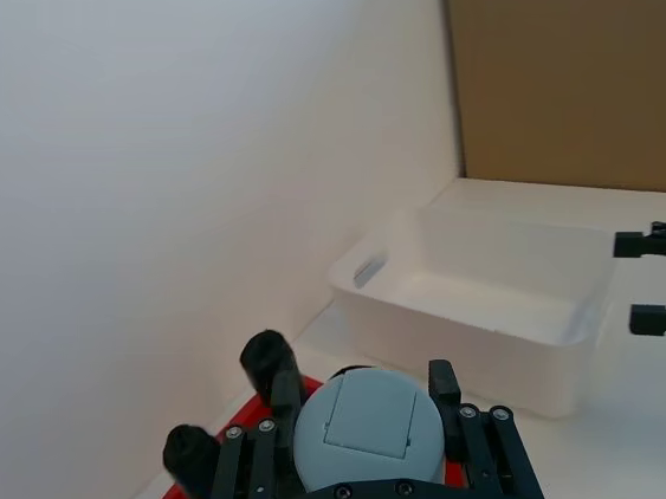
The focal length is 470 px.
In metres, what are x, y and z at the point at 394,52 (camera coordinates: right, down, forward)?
(0.099, -0.316, 0.733)

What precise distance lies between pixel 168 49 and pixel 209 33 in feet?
0.18

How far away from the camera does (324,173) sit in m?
0.66

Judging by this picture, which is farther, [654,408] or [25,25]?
[654,408]

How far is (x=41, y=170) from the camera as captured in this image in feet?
1.27

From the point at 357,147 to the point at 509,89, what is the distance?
1.064ft

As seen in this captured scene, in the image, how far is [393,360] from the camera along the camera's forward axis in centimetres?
56.5

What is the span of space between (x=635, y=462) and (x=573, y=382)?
0.289ft

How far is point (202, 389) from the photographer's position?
0.55 m

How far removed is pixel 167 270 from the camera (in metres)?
0.49

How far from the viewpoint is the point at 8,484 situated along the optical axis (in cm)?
40.6

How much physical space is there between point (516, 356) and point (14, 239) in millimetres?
441

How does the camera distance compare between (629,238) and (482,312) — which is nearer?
(629,238)

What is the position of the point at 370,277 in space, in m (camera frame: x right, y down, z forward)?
(0.052, 0.038, 0.642)

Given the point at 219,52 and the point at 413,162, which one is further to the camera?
the point at 413,162

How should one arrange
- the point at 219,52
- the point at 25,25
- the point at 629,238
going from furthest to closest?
the point at 219,52
the point at 25,25
the point at 629,238

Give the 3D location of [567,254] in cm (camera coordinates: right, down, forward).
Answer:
(28.1, 0.6, 55.0)

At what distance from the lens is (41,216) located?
0.39 metres

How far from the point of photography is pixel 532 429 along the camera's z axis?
0.46 metres

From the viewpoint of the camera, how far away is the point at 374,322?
0.54 meters

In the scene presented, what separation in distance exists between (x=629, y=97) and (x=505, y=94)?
0.20 meters

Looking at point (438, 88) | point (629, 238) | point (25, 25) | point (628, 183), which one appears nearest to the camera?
point (629, 238)

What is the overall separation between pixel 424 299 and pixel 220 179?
32.7cm
